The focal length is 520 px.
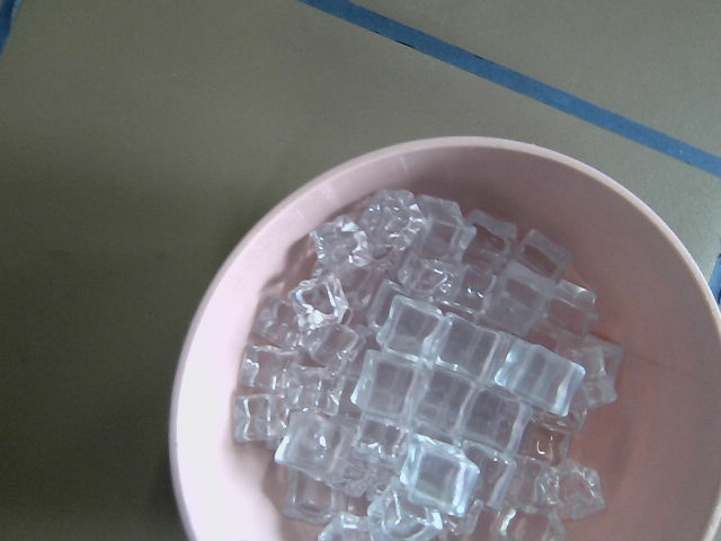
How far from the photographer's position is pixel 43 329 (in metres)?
0.264

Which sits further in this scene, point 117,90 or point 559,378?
point 117,90

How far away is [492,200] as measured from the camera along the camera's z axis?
8.94 inches

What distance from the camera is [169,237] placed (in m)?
0.268

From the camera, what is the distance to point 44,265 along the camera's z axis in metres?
0.264

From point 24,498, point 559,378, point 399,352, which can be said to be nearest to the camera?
point 559,378

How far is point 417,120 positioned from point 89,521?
0.879 ft

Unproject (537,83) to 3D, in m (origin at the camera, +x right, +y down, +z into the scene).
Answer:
(0.095, -0.100, 0.281)

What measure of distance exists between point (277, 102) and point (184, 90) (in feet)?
0.158

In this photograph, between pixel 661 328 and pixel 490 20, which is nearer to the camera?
pixel 661 328

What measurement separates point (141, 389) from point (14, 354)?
0.216 ft

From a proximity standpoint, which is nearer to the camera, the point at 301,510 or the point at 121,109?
the point at 301,510

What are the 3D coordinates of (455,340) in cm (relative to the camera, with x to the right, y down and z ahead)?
(4.0, 3.1, 22.4)

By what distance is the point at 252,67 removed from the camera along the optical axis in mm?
270

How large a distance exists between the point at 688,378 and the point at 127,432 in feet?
0.853

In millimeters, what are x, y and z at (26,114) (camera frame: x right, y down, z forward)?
(-170, -78, 263)

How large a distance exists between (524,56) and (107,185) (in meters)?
0.230

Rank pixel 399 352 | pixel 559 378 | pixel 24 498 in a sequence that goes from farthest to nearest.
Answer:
pixel 24 498, pixel 399 352, pixel 559 378

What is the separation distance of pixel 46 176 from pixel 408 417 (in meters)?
0.215

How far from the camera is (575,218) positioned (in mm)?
214

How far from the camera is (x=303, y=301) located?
8.81 inches

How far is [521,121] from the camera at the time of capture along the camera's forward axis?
0.921ft

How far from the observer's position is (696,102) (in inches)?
11.37
